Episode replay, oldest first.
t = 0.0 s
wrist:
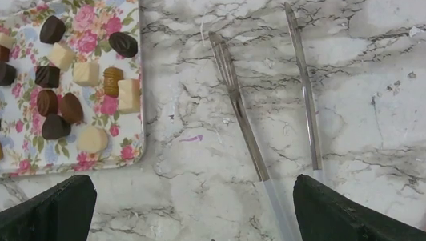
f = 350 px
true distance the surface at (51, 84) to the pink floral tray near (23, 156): 104mm
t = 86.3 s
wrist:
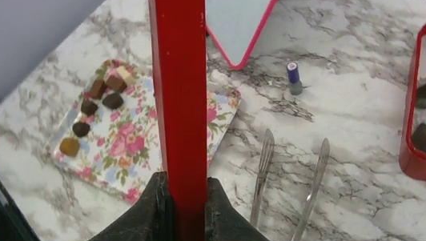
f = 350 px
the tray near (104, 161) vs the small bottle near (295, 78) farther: the tray
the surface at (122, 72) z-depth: 602mm
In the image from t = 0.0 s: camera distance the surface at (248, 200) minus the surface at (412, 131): 44mm
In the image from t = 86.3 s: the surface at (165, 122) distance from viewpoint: 97mm
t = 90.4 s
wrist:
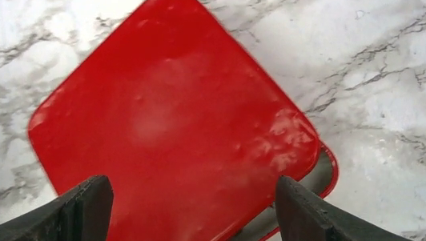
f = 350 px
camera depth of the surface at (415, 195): 257mm
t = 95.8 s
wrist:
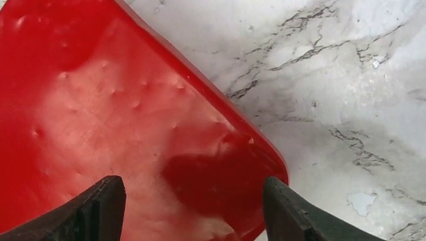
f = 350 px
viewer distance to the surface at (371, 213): 207mm
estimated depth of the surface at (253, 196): 156mm
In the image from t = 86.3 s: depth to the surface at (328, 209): 403mm
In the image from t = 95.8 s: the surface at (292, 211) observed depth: 100mm
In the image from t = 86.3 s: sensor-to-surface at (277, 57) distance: 542mm
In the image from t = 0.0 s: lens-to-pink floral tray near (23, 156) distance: 442mm
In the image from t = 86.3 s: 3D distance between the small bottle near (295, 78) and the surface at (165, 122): 394mm
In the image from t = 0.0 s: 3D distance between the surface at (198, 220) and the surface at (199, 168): 52mm
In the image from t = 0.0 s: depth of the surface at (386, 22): 303mm
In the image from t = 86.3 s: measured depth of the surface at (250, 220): 425mm
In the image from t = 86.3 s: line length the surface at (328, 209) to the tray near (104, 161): 337mm
